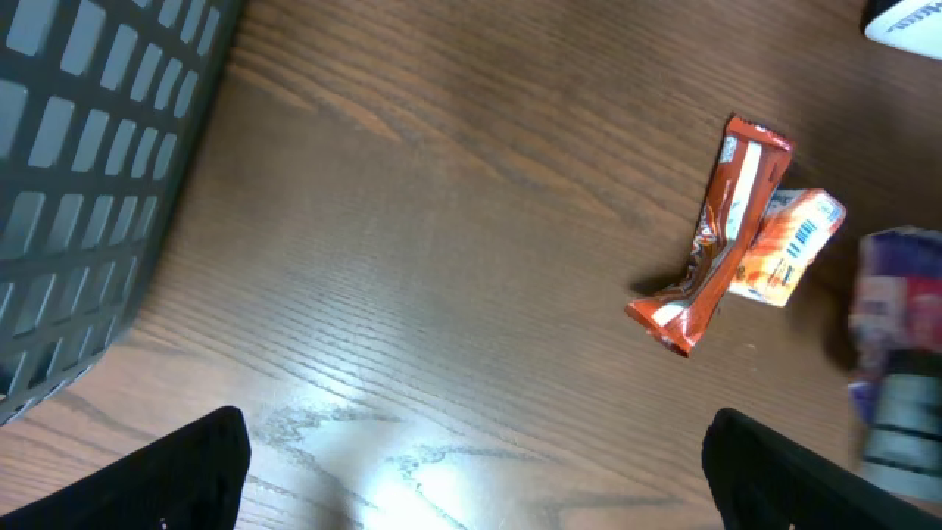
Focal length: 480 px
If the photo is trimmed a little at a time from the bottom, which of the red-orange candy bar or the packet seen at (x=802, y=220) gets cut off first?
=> The red-orange candy bar.
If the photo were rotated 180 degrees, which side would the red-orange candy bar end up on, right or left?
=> Left.
